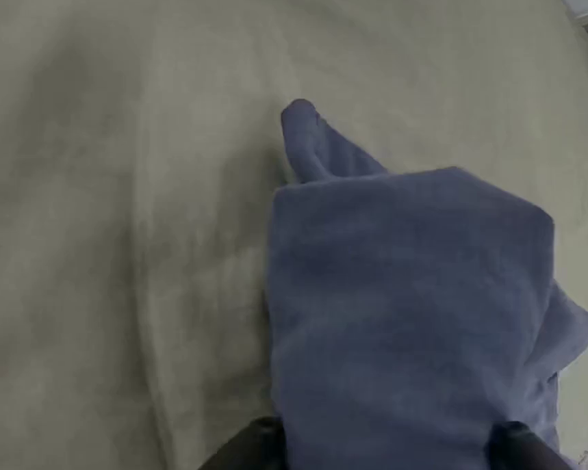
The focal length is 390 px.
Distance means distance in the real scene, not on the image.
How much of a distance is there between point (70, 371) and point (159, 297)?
31mm

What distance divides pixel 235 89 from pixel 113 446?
0.111 meters

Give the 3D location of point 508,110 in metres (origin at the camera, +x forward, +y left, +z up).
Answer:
(0.267, -0.166, 0.103)

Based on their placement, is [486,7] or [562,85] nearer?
[486,7]

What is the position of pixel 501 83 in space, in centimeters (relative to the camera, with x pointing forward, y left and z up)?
(27.1, -16.4, 12.8)

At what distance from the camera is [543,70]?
374 millimetres

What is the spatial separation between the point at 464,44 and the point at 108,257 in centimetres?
26.3

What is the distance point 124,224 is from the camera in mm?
99

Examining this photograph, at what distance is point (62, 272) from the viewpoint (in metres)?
0.088

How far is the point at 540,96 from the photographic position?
0.340 metres

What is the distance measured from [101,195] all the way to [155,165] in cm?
1.8

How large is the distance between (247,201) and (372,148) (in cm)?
6.6

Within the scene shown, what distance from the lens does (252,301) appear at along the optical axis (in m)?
0.117

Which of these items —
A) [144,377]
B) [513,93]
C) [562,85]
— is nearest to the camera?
[144,377]

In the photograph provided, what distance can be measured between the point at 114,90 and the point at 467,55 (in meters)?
0.238

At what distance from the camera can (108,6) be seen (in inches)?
4.01

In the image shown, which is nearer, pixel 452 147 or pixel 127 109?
pixel 127 109

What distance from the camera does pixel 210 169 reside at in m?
0.116

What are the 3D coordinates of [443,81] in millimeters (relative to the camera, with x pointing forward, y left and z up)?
(209, -86, 94)

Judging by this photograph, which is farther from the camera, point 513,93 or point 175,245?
point 513,93

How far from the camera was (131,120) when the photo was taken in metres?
0.104

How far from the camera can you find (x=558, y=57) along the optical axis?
0.455 metres

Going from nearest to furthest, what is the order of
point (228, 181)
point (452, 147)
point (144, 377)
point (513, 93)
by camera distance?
point (144, 377) < point (228, 181) < point (452, 147) < point (513, 93)
